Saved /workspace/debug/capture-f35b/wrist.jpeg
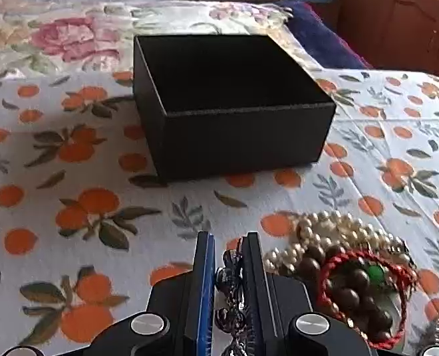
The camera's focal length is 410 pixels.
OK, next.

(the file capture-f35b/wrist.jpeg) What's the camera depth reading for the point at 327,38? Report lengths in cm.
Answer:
Around 129.6cm.
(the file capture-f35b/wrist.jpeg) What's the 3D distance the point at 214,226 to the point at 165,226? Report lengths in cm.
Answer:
Around 3.1cm.
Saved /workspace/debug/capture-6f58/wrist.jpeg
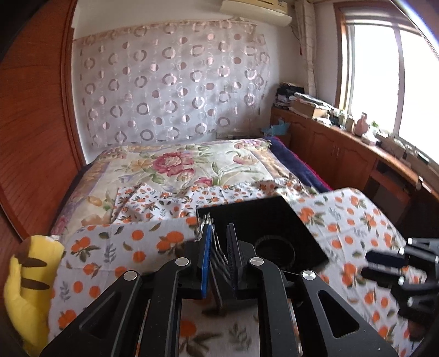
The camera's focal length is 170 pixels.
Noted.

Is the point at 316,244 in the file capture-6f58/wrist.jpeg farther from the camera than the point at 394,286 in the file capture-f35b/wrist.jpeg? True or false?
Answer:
False.
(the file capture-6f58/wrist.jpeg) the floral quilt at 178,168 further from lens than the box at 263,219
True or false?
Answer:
True.
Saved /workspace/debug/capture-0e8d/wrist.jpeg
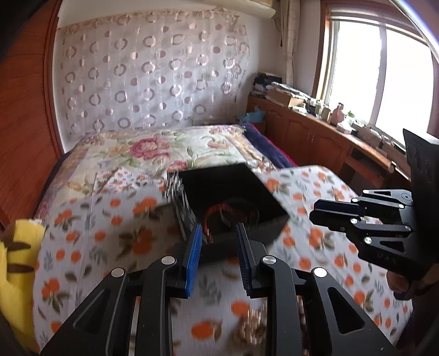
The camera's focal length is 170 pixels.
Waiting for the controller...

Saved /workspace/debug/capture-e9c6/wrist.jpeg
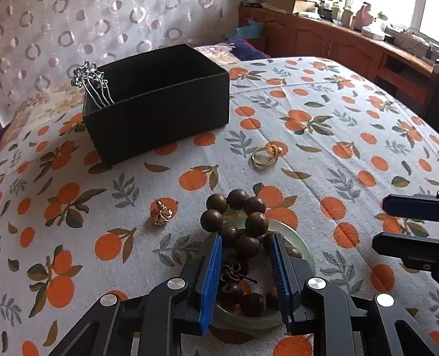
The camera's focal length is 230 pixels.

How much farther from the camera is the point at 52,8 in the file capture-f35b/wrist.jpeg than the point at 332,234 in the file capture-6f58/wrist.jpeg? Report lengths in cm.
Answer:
98.5cm.
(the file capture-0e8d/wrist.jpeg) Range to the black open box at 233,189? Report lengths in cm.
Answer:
Around 28.3cm.
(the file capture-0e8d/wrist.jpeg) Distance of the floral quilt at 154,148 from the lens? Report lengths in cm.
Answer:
Around 99.4cm.
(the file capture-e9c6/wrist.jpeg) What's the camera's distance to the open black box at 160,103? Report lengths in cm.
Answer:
Around 17.2cm.
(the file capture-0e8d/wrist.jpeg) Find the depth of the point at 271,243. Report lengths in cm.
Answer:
Around 22.1cm.
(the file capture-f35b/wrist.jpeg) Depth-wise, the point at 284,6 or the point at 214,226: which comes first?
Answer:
The point at 214,226.
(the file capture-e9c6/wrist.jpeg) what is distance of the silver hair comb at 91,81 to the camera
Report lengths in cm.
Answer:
Around 19.5cm.
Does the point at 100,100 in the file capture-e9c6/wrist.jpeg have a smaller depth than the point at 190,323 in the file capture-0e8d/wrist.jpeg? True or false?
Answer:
False.
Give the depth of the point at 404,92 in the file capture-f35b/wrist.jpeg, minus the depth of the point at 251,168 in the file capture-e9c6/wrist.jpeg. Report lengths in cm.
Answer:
26.8cm.
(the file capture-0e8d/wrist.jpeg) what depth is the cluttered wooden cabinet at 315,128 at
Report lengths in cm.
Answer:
Around 125.2cm.
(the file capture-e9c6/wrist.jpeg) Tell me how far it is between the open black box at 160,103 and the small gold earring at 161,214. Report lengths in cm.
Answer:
Around 8.7cm.
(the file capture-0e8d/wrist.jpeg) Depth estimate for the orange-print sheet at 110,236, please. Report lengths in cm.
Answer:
Around 20.0cm.
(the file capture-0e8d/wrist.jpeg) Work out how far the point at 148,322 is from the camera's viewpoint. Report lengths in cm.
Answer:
Around 3.9cm.
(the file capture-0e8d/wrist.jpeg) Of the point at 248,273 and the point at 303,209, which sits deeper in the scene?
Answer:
The point at 303,209.
